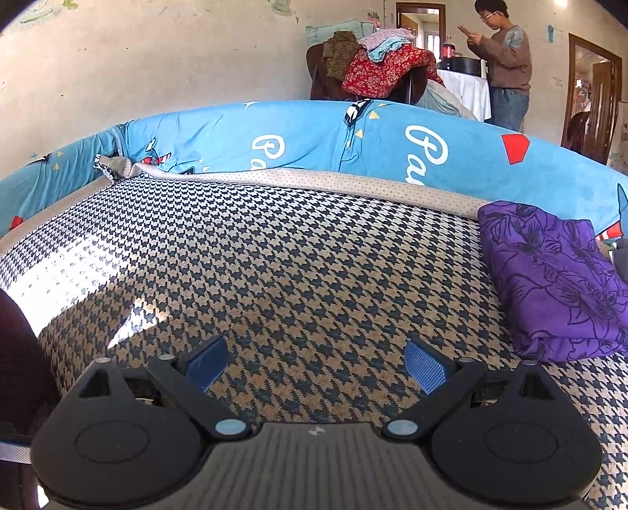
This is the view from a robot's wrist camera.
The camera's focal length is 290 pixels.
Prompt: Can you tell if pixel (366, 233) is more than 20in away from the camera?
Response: no

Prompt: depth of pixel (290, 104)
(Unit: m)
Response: 0.542

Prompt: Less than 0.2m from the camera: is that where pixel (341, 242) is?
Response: no

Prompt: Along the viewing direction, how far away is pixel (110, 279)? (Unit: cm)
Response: 34.4

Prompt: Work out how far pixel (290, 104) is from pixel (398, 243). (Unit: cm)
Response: 38.8

